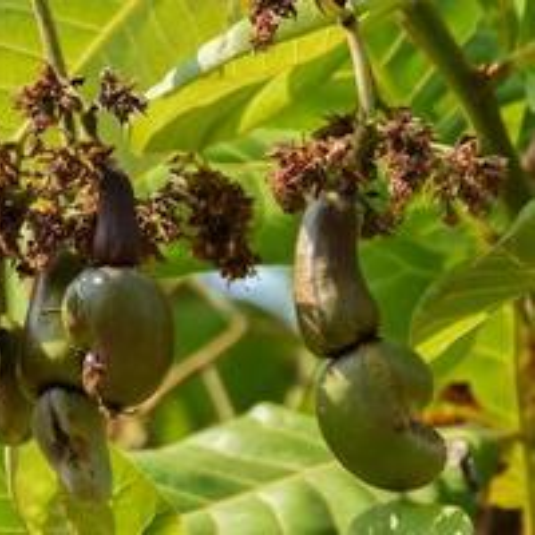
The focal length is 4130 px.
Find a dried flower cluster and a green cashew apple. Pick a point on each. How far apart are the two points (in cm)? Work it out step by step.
Dried flower cluster: at (386, 159), depth ≈ 106.8 cm
Green cashew apple: at (333, 279), depth ≈ 105.9 cm
Gap across the image ≈ 3.4 cm
Depth gap = 106.8 - 105.9 = 0.9 cm
Distance = √(gap across the image² + depth gap²) = √(3.4² + 0.9²) = 3.5 cm
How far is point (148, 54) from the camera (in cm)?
125.7
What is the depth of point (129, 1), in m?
1.26
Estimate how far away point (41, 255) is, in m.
1.07
